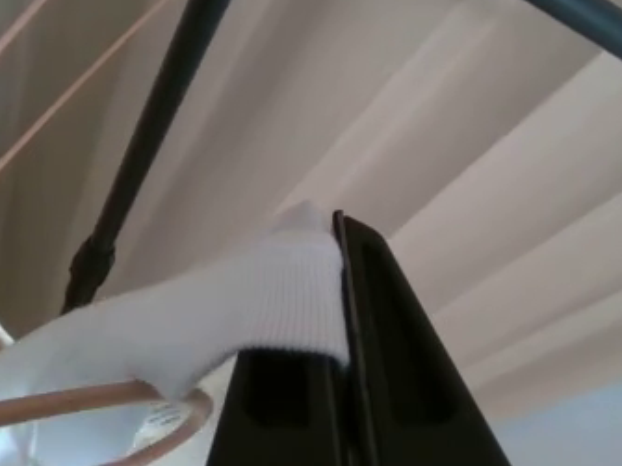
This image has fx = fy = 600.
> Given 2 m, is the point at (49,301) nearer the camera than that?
yes
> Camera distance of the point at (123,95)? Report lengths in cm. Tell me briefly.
The point at (123,95) sits 65.4 cm from the camera.
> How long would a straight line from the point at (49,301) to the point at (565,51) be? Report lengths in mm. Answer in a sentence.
The direct distance between the point at (49,301) and the point at (565,51) works out to 923 mm.
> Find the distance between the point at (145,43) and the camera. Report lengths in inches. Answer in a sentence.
Measured from the camera, the point at (145,43) is 23.3 in away.
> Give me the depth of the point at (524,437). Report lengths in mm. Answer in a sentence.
The camera is separated from the point at (524,437) by 1230 mm.
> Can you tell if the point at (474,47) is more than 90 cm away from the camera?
no
